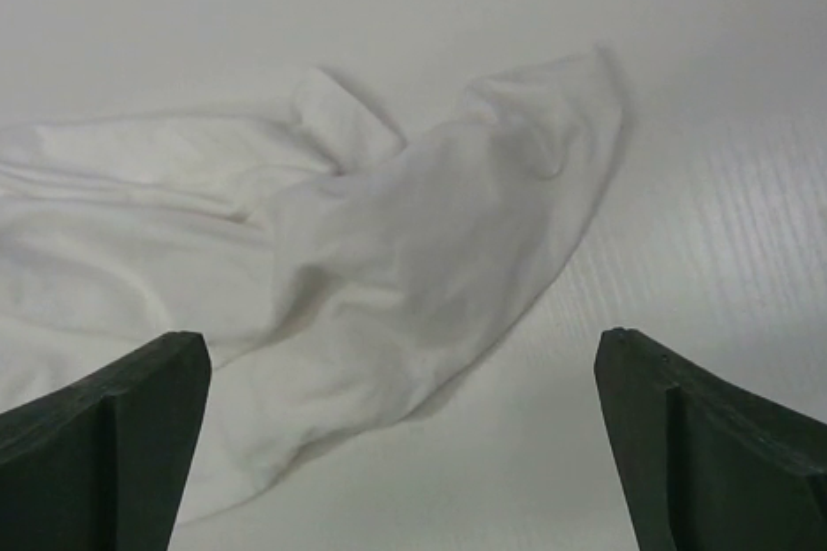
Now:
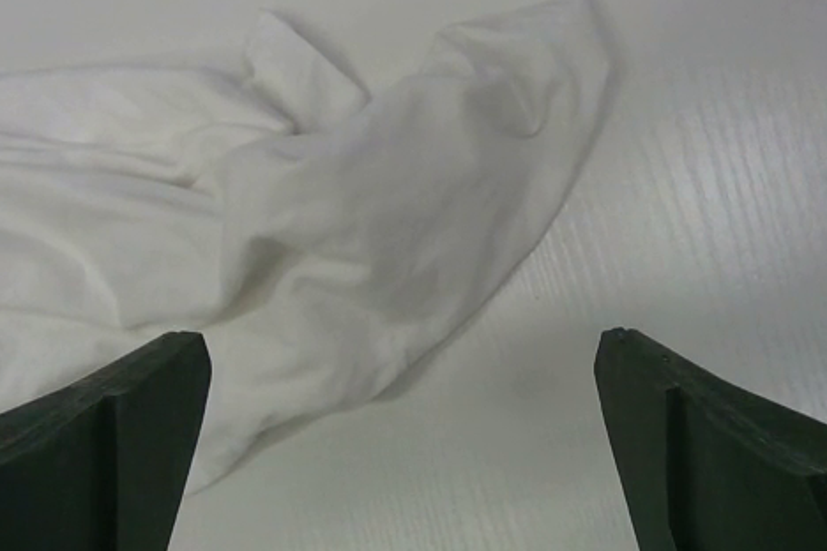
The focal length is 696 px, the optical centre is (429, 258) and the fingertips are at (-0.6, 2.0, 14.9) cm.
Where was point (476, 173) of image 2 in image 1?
[501, 211]
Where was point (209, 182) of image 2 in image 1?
[261, 217]
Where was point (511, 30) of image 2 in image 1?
[533, 83]
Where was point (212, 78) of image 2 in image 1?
[264, 125]
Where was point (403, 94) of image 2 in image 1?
[436, 140]
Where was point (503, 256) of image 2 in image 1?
[526, 286]
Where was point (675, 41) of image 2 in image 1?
[684, 93]
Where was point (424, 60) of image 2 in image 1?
[455, 110]
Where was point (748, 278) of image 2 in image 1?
[752, 306]
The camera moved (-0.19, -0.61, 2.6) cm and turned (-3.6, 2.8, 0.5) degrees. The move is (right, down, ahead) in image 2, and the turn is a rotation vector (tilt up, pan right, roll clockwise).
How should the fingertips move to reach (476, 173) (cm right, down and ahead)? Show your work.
Match in image 1: (501, 211)
Lens distortion: small, but the shift is too small to rely on once the turn is undone
Depth ≈ 26.7 cm
Right of the camera = (x - centre x) · depth / focal length = (476 - 429) · 26.7 / 696 = 1.8 cm
Down from the camera = (y - centre y) · depth / focal length = (173 - 258) · 26.7 / 696 = -3.3 cm
Offset = (right, down, depth) - fingertips = (1.8, -3.3, 26.7) - (-0.6, 2.0, 14.9) = (2.4, -5.3, 11.8) cm
Between the fingers? no
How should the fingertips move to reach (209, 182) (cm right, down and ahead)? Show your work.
Match in image 1: (261, 217)
Lens distortion: small
With the camera's turn undone = (261, 217) rotated by (3.6, -2.8, -0.5) degrees = (223, 174)
Shift in x = 223 - 209 = 14 px
Pixels from centre = 223 - 429 = -206 px
Depth = (focal length · move right - pixels from centre · move ahead) / shift = (696 · (-0.19) - (-206) · 2.6) / 14 = (-132.24 - (-535.6)) / 14 = 403.36 / 14 = 28.8 cm
Right of the camera = (x - centre x) · depth / focal length = (209 - 429) · 28.8 / 696 = -9.1 cm
Down from the camera = (y - centre y) · depth / focal length = (182 - 258) · 28.8 / 696 = -3.1 cm
Offset = (right, down, depth) - fingertips = (-9.1, -3.1, 28.8) - (-0.6, 2.0, 14.9) = (-8.5, -5.1, 13.9) cm
Between the fingers? no
